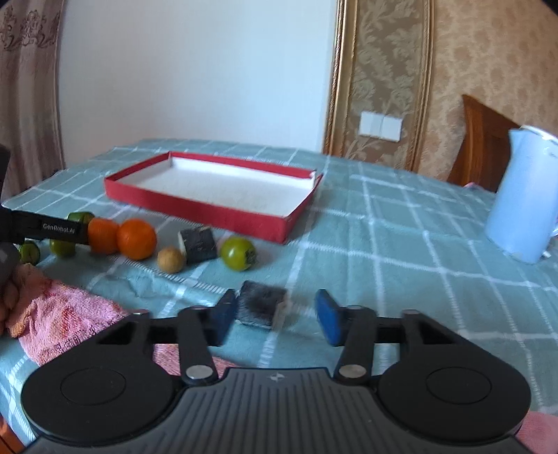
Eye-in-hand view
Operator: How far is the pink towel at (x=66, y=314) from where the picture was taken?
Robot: 5.6 inches
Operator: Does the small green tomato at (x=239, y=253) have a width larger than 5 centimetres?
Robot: No
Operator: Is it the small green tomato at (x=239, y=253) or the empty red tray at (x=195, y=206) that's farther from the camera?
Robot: The empty red tray
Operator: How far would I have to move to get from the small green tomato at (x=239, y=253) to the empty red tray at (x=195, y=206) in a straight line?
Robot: 4.1 inches
